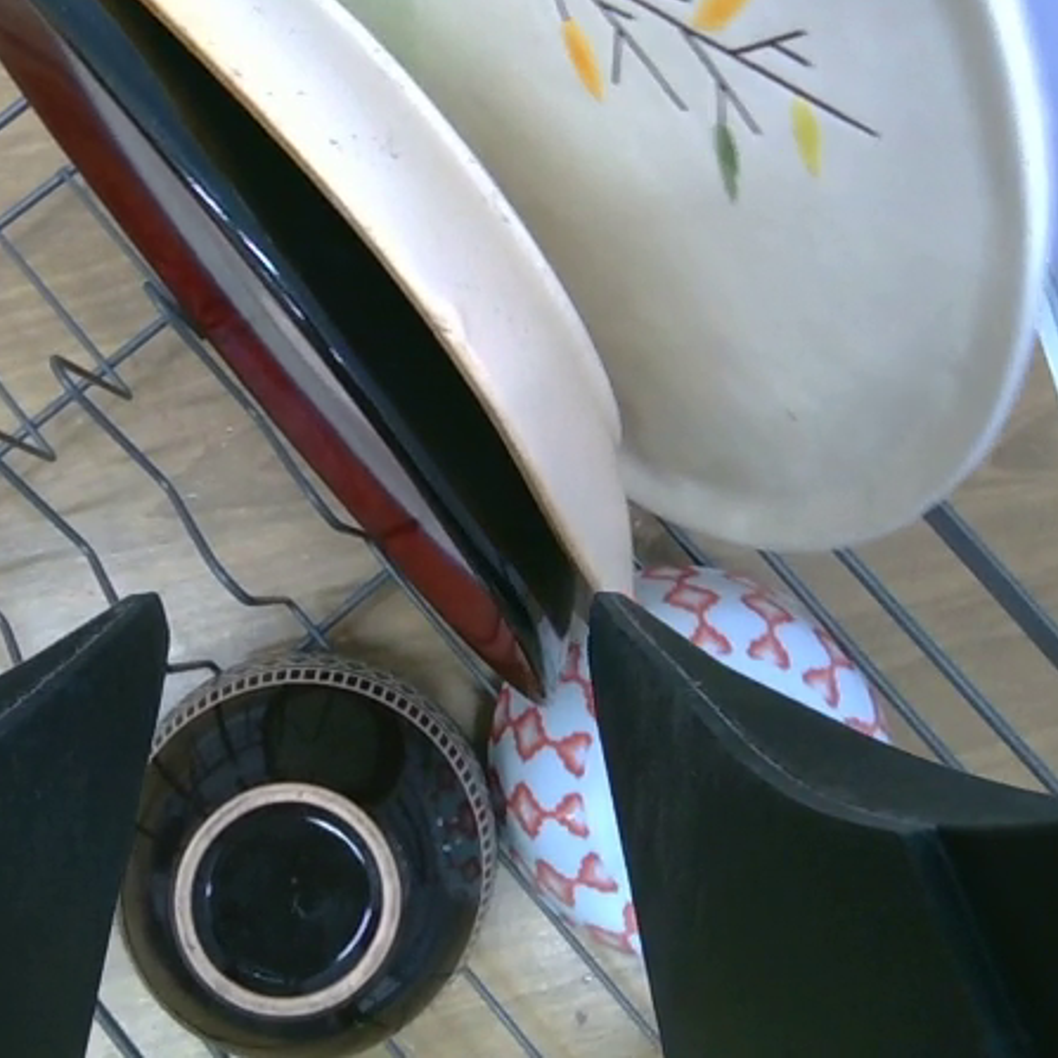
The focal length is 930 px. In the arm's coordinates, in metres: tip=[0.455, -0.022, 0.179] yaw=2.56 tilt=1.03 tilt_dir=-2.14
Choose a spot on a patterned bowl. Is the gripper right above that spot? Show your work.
Patterned bowl: at (552, 779)
Where the gripper would land: (405, 630)
Error right in the image ≈ 0.039 m
Error up in the image ≈ -0.040 m
Image right, in the arm's axes = (cos(yaw), sin(yaw)) = (cos(2.56), sin(2.56)) = (-0.836, 0.549)
Image up, in the arm's axes = (-sin(yaw), cos(yaw)) = (-0.549, -0.836)
Move = error right × image right + error up × image up = 0.039 × (-0.836, 0.549) + (-0.040) × (-0.549, -0.836) = (-0.011, 0.055) m
New position = tip + move = (0.455, -0.022) + (-0.011, 0.055) = (0.444, 0.033) m
Length of the move = √((-0.011)² + 0.055²) = 0.056 m
Lined up (within 0.02 m)? 0.056 ≥ 0.02, so no
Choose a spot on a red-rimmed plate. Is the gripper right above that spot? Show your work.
Red-rimmed plate: at (382, 278)
Where the gripper would land: (405, 630)
Error right in the image ≈ 0.004 m
Error up in the image ≈ 0.043 m
Image right, in the arm's axes = (cos(yaw), sin(yaw)) = (cos(2.56), sin(2.56)) = (-0.836, 0.549)
Image up, in the arm's axes = (-sin(yaw), cos(yaw)) = (-0.549, -0.836)
Move = error right × image right + error up × image up = 0.004 × (-0.836, 0.549) + 0.043 × (-0.549, -0.836) = (-0.027, -0.034) m
New position = tip + move = (0.455, -0.022) + (-0.027, -0.034) = (0.428, -0.056) m
Length of the move = √((-0.027)² + (-0.034)²) = 0.043 m
Lined up (within 0.02 m)? 0.043 ≥ 0.02, so no
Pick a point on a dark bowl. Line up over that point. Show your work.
Dark bowl: at (311, 881)
Where the gripper would land: (405, 630)
Error right in the image ≈ -0.020 m
Error up in the image ≈ -0.060 m
Image right, in the arm's axes = (cos(yaw), sin(yaw)) = (cos(2.56), sin(2.56)) = (-0.836, 0.549)
Image up, in the arm's axes = (-sin(yaw), cos(yaw)) = (-0.549, -0.836)
Move = error right × image right + error up × image up = -0.020 × (-0.836, 0.549) + (-0.060) × (-0.549, -0.836) = (0.050, 0.039) m
New position = tip + move = (0.455, -0.022) + (0.050, 0.039) = (0.505, 0.017) m
Length of the move = √(0.050² + 0.039²) = 0.063 m
Already lined up (within 0.02 m)? 0.063 ≥ 0.02, so no
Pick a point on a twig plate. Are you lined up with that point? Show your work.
Twig plate: at (784, 230)
Where the gripper would land: (405, 630)
Error right in the image ≈ 0.071 m
Error up in the image ≈ 0.065 m
Image right, in the arm's axes = (cos(yaw), sin(yaw)) = (cos(2.56), sin(2.56)) = (-0.836, 0.549)
Image up, in the arm's axes = (-sin(yaw), cos(yaw)) = (-0.549, -0.836)
Move = error right × image right + error up × image up = 0.071 × (-0.836, 0.549) + 0.065 × (-0.549, -0.836) = (-0.095, -0.015) m
New position = tip + move = (0.455, -0.022) + (-0.095, -0.015) = (0.360, -0.037) m
Length of the move = √((-0.095)² + (-0.015)²) = 0.096 m
Lined up (within 0.02 m)? 0.096 ≥ 0.02, so no
